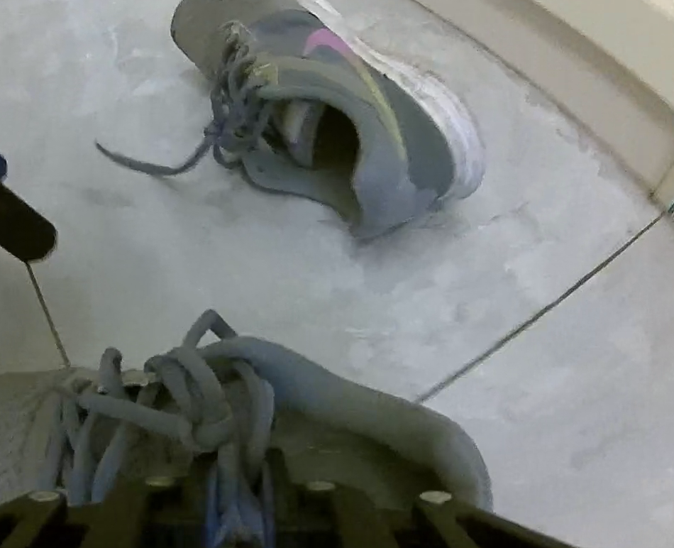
1. Between point [291, 334] and point [536, 158], what's the distance in mm?
239 mm
2. Estimate depth: point [650, 407]. I need it in mm.
275 mm
3. Point [536, 158] and point [291, 334]: which one is nearer to the camera?
point [291, 334]
